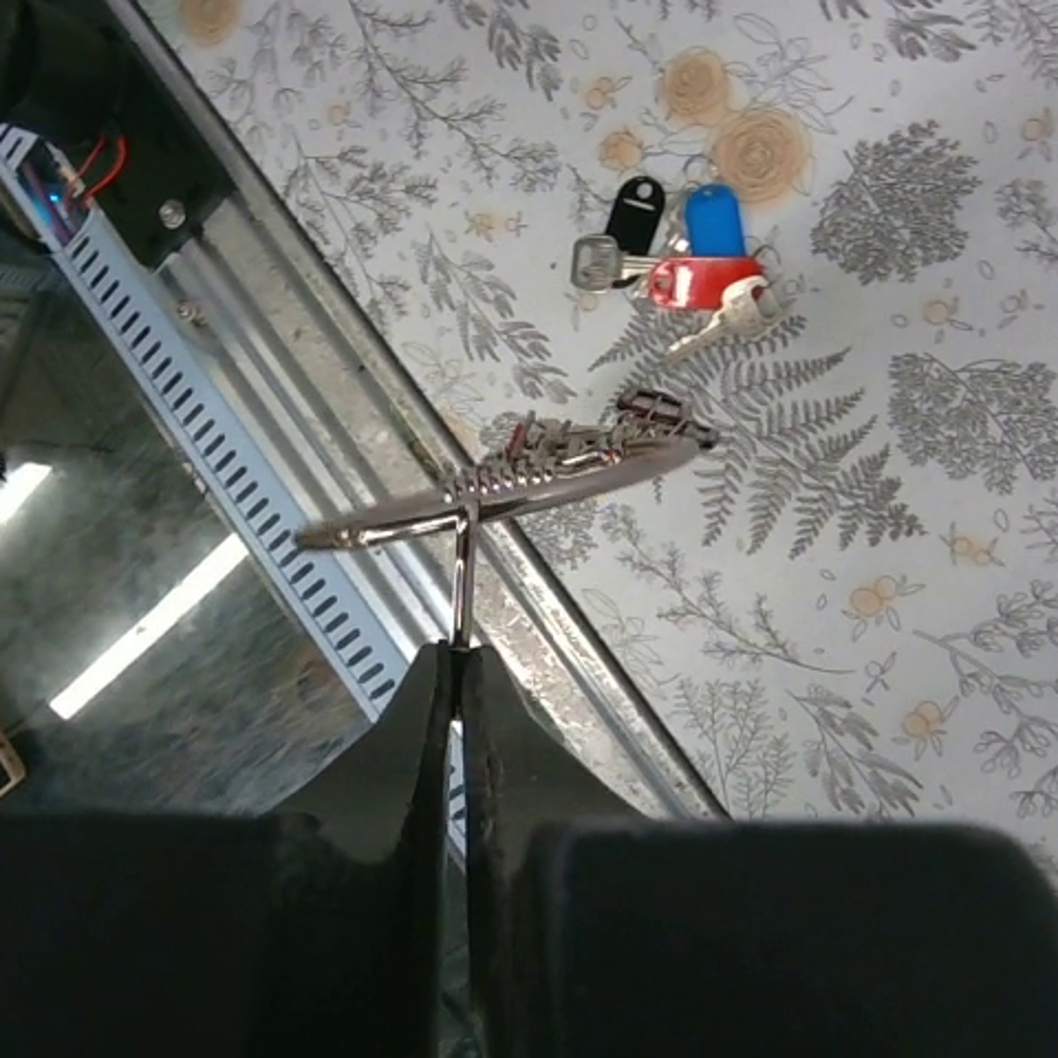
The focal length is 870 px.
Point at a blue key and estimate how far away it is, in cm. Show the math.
Location: (713, 208)
Opposite edges: (708, 186), (718, 256)
Apparent size = √((718 − 708)² + (256 − 186)²) = 71 px
True size ≈ 3.0 cm
Depth = focal length × true size / apparent size = 870 × 3.0 / 71 = 36.8 cm
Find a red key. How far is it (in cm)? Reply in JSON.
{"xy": [688, 285], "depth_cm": 37.3}
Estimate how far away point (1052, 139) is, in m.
0.322
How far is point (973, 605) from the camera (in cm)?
35.7
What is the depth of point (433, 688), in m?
0.112
